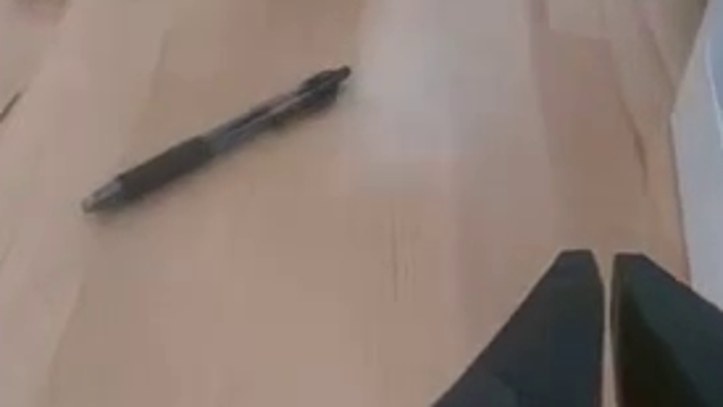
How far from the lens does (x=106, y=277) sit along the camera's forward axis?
0.326 meters

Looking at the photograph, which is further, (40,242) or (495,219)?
(495,219)

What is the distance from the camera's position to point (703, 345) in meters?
0.075

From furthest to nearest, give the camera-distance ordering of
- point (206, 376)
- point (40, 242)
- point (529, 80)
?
point (529, 80) → point (40, 242) → point (206, 376)

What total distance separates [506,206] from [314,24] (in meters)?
0.147

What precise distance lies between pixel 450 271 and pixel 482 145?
3.11 inches

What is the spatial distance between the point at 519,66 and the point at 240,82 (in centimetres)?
14.3

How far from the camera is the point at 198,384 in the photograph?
30.0cm

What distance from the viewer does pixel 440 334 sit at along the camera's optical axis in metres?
0.323

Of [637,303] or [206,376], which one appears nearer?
[637,303]

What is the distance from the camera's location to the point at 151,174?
358mm

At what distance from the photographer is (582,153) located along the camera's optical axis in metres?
0.402

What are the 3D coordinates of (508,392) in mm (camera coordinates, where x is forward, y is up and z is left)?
(68, -15, -12)

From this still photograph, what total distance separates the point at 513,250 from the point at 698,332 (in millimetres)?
279

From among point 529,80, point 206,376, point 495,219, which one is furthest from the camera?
point 529,80

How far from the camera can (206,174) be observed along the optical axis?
14.40 inches

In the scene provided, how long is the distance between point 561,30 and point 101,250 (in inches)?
10.83

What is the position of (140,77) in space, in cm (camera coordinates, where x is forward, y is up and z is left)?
(40.1, 5.7, 9.6)

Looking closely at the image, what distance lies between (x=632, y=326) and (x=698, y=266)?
285 mm

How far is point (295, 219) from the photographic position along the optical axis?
0.354 m

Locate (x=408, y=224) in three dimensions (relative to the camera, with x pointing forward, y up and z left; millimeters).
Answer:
(359, -8, -21)

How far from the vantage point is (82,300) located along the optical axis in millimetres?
318

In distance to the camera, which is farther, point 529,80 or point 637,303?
point 529,80
